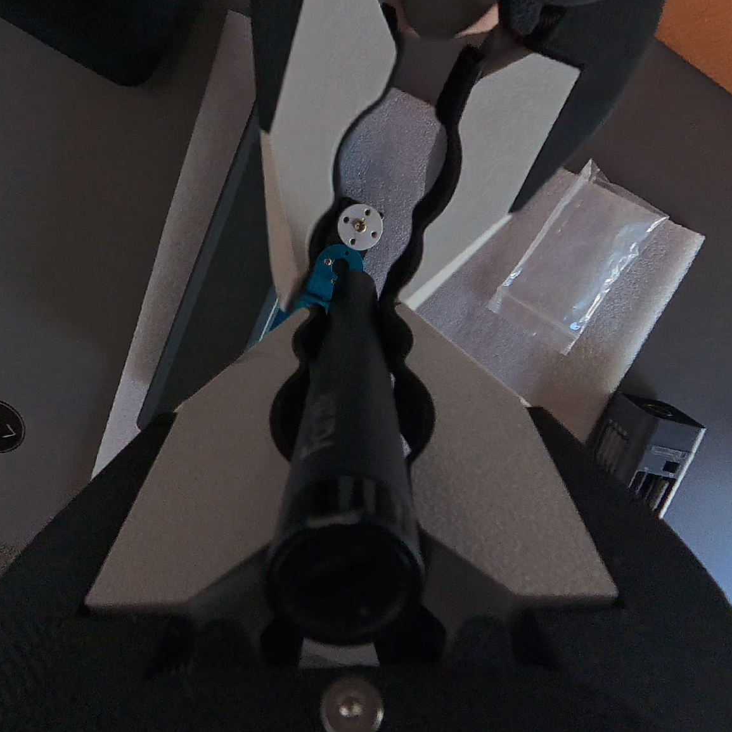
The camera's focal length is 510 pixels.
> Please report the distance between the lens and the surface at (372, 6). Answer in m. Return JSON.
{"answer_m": 0.116}
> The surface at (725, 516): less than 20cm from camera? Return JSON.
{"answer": false}
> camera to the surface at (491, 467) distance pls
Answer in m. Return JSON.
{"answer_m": 0.083}
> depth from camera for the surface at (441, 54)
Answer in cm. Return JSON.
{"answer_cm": 25.2}
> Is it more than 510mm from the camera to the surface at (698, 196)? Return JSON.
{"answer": false}
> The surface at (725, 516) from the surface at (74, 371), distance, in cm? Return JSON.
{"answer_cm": 43.6}
